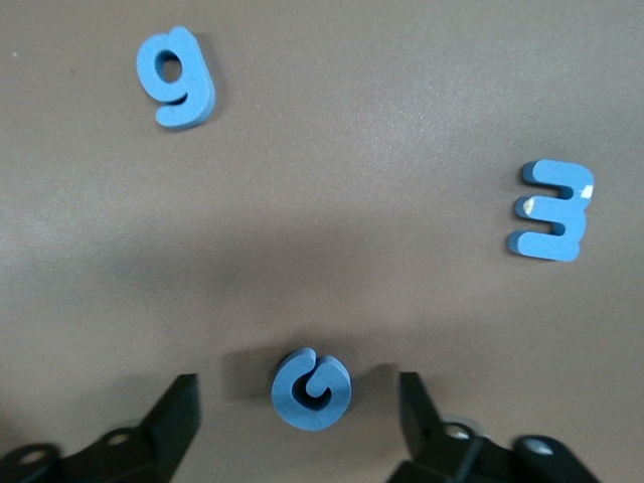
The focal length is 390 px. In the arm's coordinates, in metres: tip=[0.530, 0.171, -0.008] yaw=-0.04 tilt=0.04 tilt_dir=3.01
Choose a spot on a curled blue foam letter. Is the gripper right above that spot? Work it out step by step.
Curled blue foam letter: at (310, 388)
Where the gripper would land: (298, 384)
Error right in the picture ~ 0.006 m
Error up in the picture ~ 0.003 m
Picture right, in the arm's axes = (cos(yaw), sin(yaw)) = (cos(-0.04), sin(-0.04)) = (0.999, -0.040)
Picture up, in the arm's axes = (-sin(yaw), cos(yaw)) = (0.040, 0.999)
Move = error right * picture right + error up * picture up = 0.006 * (0.999, -0.040) + 0.003 * (0.040, 0.999) = (0.006, 0.003) m
New position = tip + move = (0.530, 0.171) + (0.006, 0.003) = (0.536, 0.174) m
Length of the move = sqrt(0.006**2 + 0.003**2) = 0.007 m
Lined up (within 0.02 m)? 0.007 < 0.02, so yes
